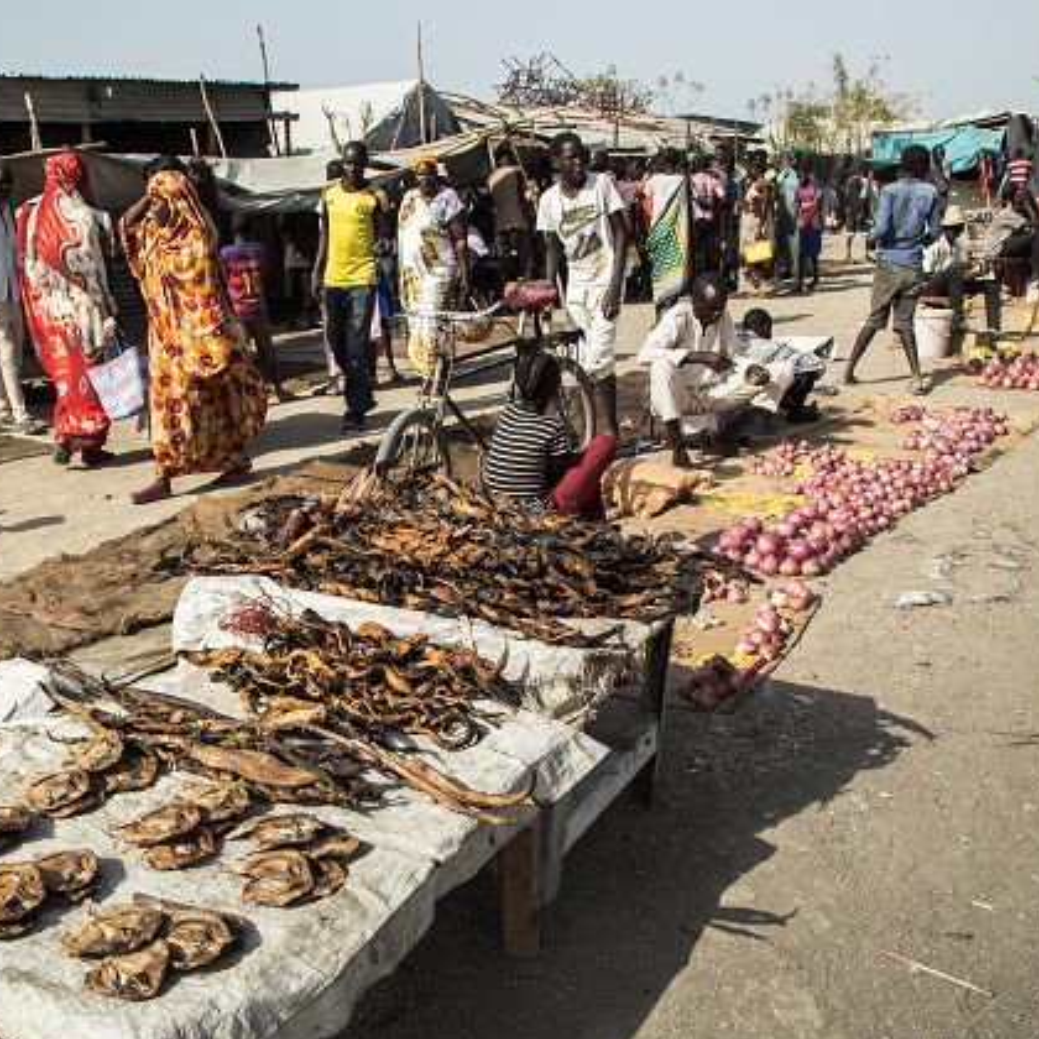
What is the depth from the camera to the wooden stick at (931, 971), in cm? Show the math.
Opposite edges: (882, 953), (993, 995)
Real size parallel to the image plane ≈ 32.7 cm
Size in the image = sqrt((993 - 882)^2 + (995 - 953)^2) = 119 px
Focal length ≈ 1220 px
Distance from the camera = focal length * real size / size in the image = 1220 * 32.7 / 119 = 335.2 cm
